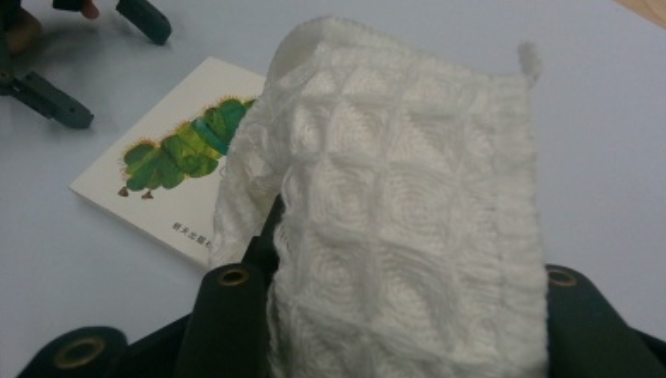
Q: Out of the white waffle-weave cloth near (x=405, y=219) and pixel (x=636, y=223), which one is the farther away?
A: The more distant is pixel (x=636, y=223).
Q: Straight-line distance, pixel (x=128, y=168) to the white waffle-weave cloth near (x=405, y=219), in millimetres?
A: About 202 mm.
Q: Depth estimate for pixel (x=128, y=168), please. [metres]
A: Somewhere near 0.217 m.
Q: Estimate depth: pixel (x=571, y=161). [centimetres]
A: Approximately 23.6 cm.
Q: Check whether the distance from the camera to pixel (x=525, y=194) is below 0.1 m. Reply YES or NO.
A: YES
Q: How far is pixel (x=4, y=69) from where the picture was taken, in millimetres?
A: It's roughly 217 mm from the lens.
